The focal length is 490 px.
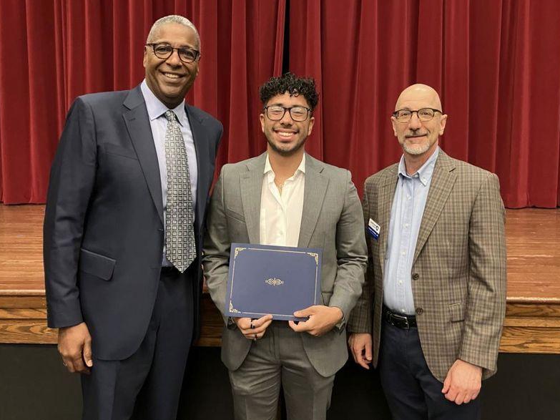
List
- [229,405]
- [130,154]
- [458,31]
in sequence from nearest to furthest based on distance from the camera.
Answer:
1. [130,154]
2. [229,405]
3. [458,31]

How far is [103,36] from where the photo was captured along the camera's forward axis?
11.9 ft

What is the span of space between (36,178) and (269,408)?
9.84 ft

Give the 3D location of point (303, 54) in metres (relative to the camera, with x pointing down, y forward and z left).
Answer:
(-1.12, 3.56, -0.17)

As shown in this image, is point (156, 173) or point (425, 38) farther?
point (425, 38)

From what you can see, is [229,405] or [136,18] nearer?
[229,405]

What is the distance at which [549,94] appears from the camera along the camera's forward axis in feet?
11.6

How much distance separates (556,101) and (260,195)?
3.04 m

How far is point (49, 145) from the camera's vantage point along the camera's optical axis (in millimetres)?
3742

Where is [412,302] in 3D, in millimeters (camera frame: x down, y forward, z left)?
(263, 1412, -377)

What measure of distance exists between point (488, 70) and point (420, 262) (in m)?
2.66

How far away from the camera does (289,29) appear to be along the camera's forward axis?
3579 millimetres

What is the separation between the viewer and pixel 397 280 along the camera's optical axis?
1.43m

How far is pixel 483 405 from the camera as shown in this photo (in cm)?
188

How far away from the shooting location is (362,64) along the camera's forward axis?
3531mm

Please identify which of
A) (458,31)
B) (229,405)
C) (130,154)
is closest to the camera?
(130,154)

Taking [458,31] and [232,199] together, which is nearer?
[232,199]

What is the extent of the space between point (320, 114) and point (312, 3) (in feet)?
2.47

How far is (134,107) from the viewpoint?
4.34 feet

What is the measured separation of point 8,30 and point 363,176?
9.13 ft

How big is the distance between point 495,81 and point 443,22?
21.8 inches

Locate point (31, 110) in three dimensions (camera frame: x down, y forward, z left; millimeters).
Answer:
(-732, 3642, 1832)

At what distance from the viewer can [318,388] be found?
1386mm
